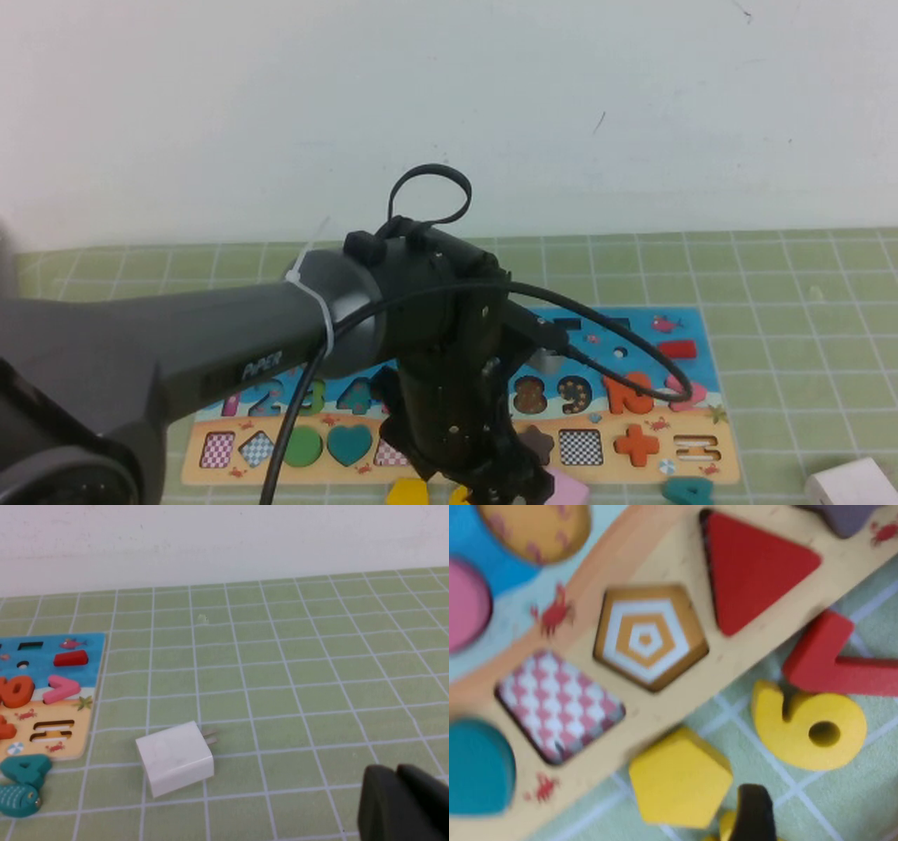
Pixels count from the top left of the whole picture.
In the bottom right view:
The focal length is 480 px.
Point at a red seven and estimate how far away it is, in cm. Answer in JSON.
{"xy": [845, 663], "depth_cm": 15.1}
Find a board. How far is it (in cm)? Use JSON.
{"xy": [675, 699], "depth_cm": 15.6}
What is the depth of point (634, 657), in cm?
15.3
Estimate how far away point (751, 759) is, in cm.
17.0
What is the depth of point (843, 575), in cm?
14.5
